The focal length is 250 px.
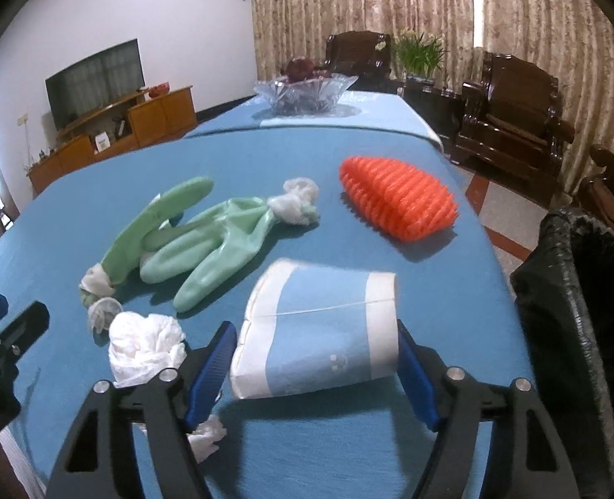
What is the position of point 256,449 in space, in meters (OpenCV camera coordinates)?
(-0.025, 0.097, 0.094)

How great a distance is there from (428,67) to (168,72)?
287.0 cm

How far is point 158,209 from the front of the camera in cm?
15.7

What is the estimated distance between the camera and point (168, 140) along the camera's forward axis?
2452mm

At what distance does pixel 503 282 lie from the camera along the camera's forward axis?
15.5 cm

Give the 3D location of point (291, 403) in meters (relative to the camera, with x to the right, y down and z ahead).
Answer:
(-0.008, 0.078, 0.112)

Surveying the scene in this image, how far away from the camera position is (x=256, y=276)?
180mm

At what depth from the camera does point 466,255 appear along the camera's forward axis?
7.05 inches

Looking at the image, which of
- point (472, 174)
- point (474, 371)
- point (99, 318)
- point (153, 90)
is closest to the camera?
point (474, 371)

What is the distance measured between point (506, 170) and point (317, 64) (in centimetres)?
252.8

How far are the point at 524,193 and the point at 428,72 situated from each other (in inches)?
45.33

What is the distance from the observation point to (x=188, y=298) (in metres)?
0.15

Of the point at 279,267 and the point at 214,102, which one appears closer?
the point at 279,267

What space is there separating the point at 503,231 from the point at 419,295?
1190mm

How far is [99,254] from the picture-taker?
0.718 feet

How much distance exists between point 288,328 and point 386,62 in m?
2.72

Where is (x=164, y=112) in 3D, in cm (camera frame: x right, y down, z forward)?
(-161.7, -156.1, 223.8)

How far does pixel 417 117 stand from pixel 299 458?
0.68m

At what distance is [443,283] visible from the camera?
162 millimetres

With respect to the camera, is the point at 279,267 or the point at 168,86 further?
the point at 168,86

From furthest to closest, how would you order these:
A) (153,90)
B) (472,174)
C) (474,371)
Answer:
(153,90) → (472,174) → (474,371)

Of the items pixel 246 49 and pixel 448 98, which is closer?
pixel 448 98

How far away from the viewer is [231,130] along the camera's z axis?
49.6 centimetres
